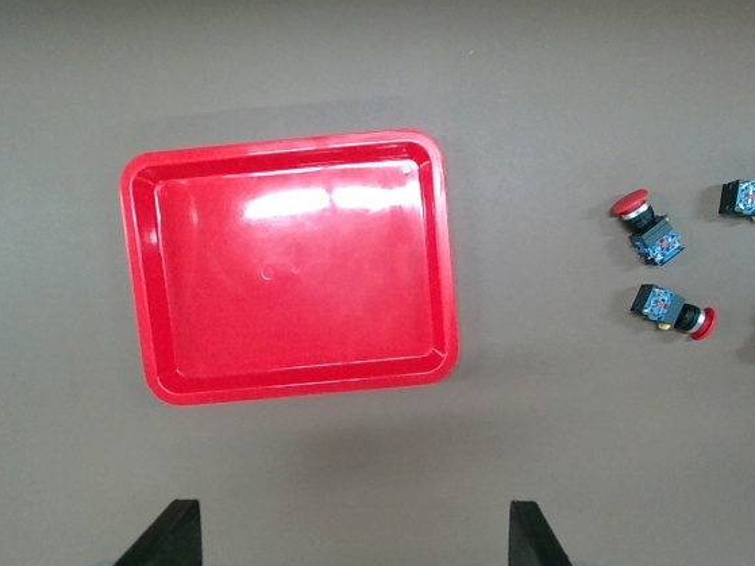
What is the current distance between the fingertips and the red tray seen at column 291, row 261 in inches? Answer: I estimate 17.0 inches.
